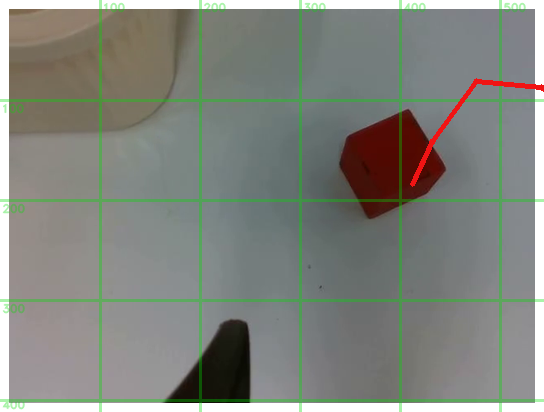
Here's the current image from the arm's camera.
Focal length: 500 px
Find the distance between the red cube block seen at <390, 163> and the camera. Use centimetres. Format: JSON {"result_cm": 33.4}
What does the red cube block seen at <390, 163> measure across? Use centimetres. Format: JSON {"result_cm": 6.7}
